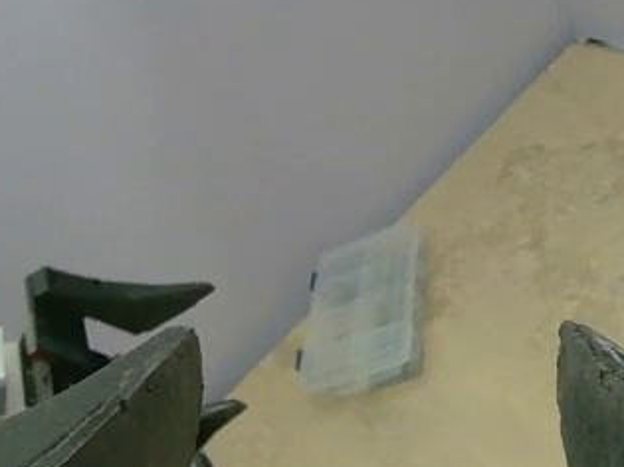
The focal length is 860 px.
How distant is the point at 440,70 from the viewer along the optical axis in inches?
42.31

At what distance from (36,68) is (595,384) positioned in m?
0.849

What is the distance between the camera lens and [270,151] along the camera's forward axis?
3.333 feet

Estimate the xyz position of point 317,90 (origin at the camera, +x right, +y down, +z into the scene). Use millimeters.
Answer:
(8, -170, 1014)

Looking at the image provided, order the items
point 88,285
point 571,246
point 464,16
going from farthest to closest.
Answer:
point 464,16, point 571,246, point 88,285

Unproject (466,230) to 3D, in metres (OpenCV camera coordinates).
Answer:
(0.183, -0.004, 1.004)

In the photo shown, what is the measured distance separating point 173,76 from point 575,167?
0.461 m

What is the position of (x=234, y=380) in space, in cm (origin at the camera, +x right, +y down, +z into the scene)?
(-9.4, 18.3, 109.9)

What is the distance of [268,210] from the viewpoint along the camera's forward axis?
3.411ft

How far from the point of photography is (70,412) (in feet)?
0.332

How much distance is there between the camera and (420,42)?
1051 mm

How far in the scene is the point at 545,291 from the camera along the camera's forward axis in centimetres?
86.8

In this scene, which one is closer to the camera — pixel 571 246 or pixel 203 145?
pixel 571 246

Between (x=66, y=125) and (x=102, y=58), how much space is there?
0.260 feet

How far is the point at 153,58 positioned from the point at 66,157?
0.454ft

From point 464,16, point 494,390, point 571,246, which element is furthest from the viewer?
point 464,16

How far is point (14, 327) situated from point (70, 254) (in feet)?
0.323

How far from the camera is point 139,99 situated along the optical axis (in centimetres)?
93.5

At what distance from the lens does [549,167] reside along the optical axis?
98.8 centimetres

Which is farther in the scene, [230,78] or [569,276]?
[230,78]

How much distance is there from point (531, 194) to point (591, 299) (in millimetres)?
190

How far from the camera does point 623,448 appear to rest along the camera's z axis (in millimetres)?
103

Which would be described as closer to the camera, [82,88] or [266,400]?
[82,88]
